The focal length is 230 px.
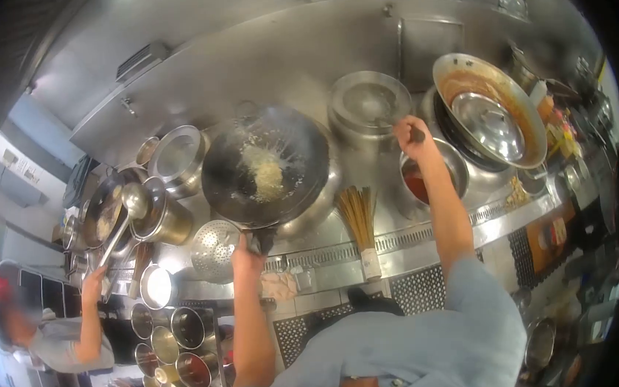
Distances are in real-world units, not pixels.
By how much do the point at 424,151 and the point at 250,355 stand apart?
55.4 cm

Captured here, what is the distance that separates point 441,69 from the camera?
0.657 meters

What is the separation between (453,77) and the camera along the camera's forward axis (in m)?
0.689

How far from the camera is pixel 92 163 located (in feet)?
4.017

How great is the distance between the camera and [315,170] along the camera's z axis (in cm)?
70.8

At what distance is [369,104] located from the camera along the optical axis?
0.789 metres

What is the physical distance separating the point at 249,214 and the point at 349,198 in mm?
330

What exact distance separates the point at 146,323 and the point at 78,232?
0.799 m

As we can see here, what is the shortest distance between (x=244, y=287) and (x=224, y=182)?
41.6 centimetres

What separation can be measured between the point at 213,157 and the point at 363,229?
582 mm

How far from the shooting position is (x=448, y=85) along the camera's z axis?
2.255 feet

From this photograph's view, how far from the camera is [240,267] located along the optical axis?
19.43 inches

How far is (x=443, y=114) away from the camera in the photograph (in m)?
0.739

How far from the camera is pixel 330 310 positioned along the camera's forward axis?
1279 millimetres

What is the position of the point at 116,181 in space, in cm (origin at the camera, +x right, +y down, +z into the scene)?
(-100.7, -6.8, 86.1)

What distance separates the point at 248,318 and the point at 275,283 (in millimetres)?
258

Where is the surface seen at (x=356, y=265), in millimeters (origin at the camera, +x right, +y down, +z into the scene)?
(151, 227, 682)

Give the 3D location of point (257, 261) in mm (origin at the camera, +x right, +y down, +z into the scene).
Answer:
(-126, 167, 524)
